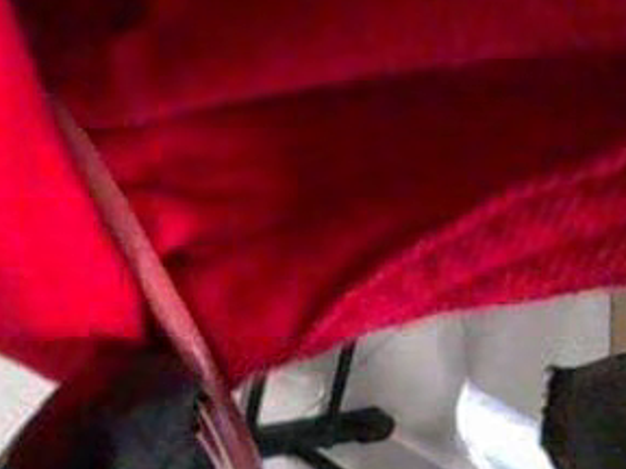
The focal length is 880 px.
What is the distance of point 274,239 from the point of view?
0.106 m

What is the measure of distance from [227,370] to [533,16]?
5.8 cm

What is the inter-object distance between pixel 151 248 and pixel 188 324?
0.035 feet

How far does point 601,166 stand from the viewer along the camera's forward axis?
7.8 centimetres

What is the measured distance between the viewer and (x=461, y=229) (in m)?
0.086

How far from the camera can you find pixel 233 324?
0.360 ft

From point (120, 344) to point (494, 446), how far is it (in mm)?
653

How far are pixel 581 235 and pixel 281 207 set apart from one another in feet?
0.123

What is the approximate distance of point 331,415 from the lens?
0.958 m

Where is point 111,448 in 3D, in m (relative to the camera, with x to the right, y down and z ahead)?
(-0.019, 0.020, 0.081)

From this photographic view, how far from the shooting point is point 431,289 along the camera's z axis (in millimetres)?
93

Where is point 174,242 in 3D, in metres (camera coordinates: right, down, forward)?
(-0.017, 0.001, 0.111)

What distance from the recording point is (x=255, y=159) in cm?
10.6

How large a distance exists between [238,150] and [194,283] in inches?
0.70

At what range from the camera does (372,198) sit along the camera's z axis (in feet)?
0.319

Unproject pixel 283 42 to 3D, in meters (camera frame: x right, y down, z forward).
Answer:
(-0.003, -0.021, 0.099)

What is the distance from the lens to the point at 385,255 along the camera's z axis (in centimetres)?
9.5
